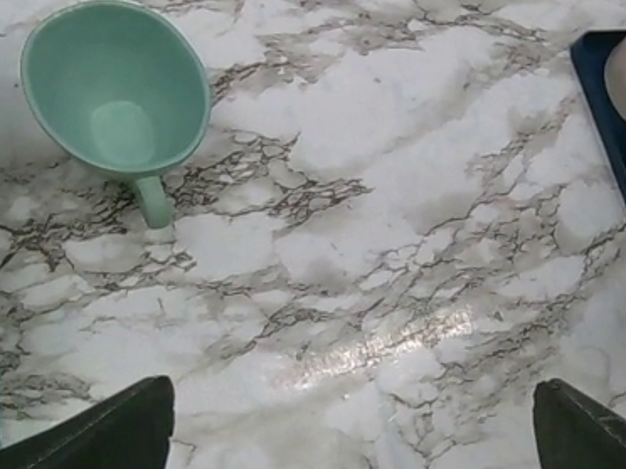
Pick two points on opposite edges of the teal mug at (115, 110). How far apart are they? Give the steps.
Physical size: about 8.7 cm
Endpoints: (76, 155), (183, 37)
Size in the image = sqrt((183 - 76)^2 + (155 - 37)^2) = 159 px
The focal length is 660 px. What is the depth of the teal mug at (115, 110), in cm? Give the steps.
Depth = focal length * physical size / size in the image = 660 * 8.7 / 159 = 36.1 cm
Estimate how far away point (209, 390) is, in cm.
36.5
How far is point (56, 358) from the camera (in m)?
0.343
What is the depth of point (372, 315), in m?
0.408
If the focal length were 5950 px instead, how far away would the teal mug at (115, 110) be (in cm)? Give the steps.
Depth = focal length * physical size / size in the image = 5950 * 8.7 / 159 = 325.6 cm
